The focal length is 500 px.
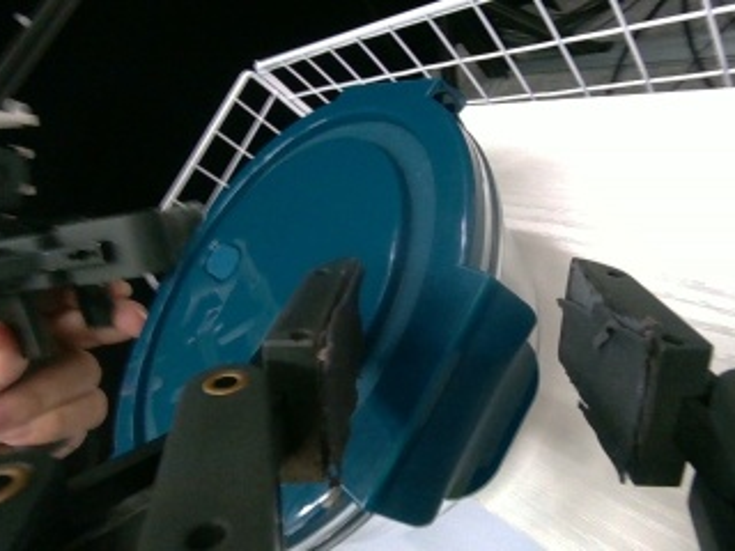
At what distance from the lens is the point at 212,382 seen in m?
0.074

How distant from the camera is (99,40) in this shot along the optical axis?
998 mm

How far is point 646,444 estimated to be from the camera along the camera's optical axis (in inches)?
2.92

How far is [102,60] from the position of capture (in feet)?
3.295

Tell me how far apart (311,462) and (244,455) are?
2.4 cm

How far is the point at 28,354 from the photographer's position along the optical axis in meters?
0.226

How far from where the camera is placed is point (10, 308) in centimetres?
21.3

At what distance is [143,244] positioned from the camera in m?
0.199

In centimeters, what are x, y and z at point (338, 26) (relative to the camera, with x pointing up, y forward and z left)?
(64.2, 129.1, 7.1)

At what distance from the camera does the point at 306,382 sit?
77mm

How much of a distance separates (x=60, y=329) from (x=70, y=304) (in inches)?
0.49

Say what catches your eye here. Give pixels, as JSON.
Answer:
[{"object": "lid", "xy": [329, 219]}]

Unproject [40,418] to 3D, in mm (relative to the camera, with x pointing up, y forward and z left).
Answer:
(-67, 247, 152)

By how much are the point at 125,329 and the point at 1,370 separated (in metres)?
0.049

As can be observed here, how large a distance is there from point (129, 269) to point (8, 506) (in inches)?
6.21
